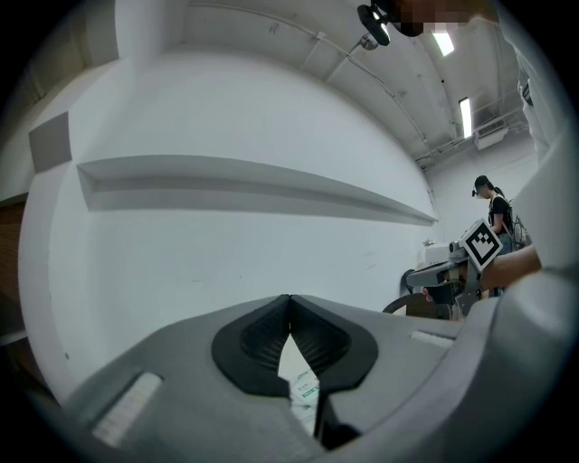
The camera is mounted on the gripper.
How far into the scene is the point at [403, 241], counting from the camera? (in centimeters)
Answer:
133.0
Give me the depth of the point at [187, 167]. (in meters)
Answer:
0.457
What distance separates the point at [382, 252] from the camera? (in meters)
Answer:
1.056
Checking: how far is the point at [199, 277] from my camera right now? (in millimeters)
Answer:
472
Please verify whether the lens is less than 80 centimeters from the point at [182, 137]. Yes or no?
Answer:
yes
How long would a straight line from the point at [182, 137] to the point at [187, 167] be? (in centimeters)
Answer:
12.8
